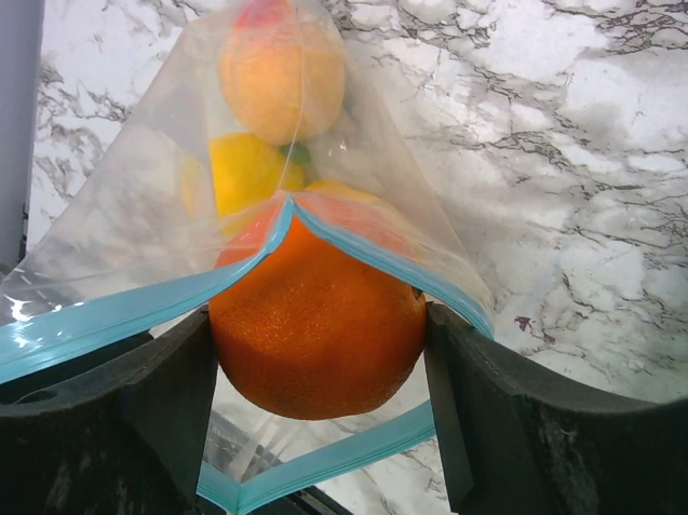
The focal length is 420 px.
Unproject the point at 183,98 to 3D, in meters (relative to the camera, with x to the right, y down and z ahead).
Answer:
(-0.131, -0.129, 0.343)

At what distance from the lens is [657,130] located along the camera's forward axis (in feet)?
0.694

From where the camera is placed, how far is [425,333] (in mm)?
136

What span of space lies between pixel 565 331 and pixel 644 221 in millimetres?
73

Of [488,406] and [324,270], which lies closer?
[488,406]

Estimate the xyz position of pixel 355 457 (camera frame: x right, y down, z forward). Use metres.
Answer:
(0.005, 0.087, 0.182)

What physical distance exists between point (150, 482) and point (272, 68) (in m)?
0.199

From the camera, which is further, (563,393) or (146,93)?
(146,93)

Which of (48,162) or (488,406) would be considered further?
(48,162)

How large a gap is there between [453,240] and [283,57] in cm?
14.5

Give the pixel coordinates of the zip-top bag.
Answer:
(150, 214)

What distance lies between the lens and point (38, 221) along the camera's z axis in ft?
1.571

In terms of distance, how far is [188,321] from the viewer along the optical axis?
12.5cm

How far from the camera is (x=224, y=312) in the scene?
4.92 inches

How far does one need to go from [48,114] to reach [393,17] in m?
0.383

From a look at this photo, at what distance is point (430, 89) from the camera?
26.0 cm

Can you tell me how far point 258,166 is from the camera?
0.821 feet

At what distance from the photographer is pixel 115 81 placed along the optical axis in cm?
38.6
